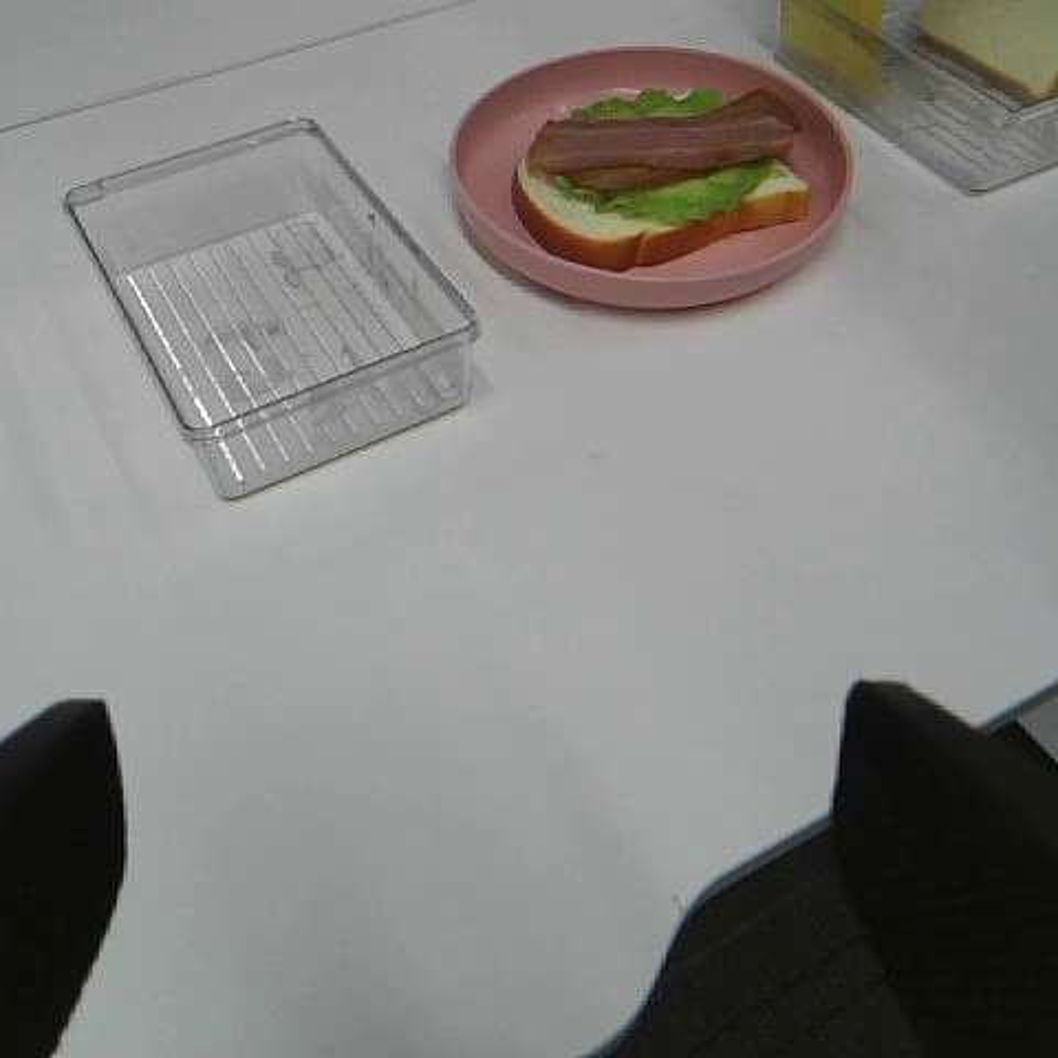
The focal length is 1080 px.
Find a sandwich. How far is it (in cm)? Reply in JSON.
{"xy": [624, 186], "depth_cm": 55.2}
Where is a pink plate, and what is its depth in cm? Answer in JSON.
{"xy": [499, 126], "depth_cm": 61.9}
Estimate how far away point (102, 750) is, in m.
0.11
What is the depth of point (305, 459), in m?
0.47
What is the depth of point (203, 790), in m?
0.38
